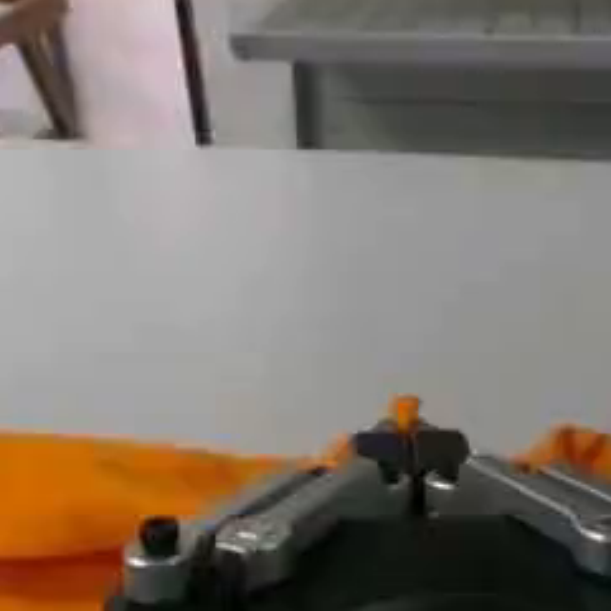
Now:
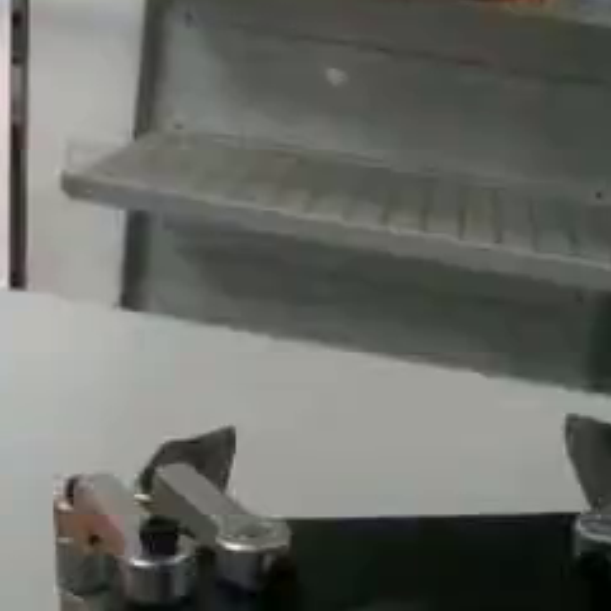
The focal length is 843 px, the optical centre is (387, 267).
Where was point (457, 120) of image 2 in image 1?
out of view
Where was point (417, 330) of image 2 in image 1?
out of view
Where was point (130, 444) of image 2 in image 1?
[394, 291]
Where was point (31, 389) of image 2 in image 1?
[273, 245]
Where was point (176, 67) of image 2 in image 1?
out of view
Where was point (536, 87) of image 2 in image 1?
out of view
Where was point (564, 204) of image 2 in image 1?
out of view
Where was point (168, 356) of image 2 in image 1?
[404, 194]
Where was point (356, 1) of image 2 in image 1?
out of view
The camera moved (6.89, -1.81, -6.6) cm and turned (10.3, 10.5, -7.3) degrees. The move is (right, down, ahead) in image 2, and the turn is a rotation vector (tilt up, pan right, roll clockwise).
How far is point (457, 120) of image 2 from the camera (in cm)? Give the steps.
In image 1: out of view, so can't triangulate
Estimated depth ≈ 151.0 cm
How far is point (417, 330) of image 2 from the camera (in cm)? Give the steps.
In image 1: out of view, so can't triangulate
Estimated depth ≈ 160.4 cm
